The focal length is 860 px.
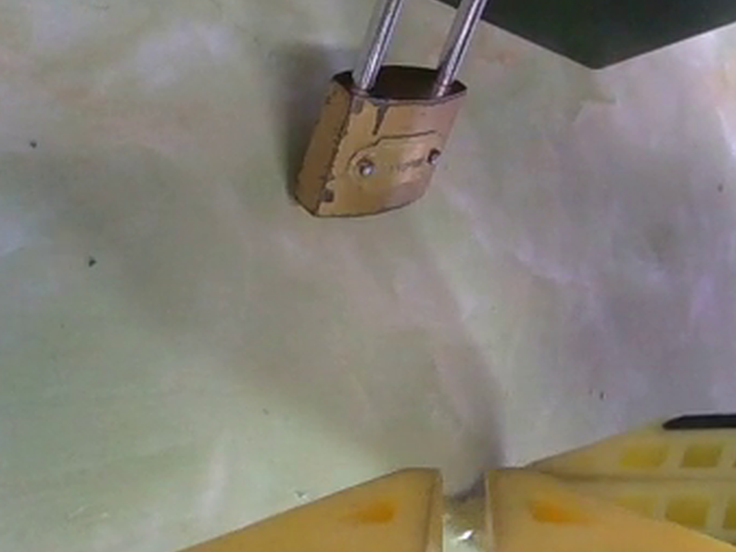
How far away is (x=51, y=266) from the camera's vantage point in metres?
0.131

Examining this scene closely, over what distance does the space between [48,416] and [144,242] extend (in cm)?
3.0

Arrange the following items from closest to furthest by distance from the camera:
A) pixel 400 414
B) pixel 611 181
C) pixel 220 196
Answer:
pixel 220 196 → pixel 400 414 → pixel 611 181

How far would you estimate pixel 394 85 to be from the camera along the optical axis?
151mm

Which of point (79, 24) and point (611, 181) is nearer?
point (79, 24)

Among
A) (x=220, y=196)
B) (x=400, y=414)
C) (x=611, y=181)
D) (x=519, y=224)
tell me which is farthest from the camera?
(x=611, y=181)

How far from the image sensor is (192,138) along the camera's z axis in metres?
0.149

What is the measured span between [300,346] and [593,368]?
0.095 metres

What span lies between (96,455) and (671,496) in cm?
10.2

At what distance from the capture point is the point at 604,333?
228mm

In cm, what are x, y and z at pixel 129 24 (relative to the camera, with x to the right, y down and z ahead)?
(-4.0, -4.2, 14.4)

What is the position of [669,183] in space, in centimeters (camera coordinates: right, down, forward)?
(9.7, -2.9, 26.5)

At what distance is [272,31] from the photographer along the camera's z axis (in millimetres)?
164

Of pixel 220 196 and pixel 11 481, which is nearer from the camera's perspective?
pixel 11 481

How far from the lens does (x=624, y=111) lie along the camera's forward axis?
251mm

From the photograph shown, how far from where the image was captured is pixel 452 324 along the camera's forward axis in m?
0.187

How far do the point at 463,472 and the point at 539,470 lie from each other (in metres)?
0.017

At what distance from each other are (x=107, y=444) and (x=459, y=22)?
0.299 feet

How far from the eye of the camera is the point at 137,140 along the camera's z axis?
0.467 feet

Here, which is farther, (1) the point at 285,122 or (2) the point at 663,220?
(2) the point at 663,220

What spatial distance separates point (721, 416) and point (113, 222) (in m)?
0.129

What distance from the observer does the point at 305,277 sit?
16.2cm

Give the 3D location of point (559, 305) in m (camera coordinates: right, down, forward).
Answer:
(0.049, 0.007, 0.215)
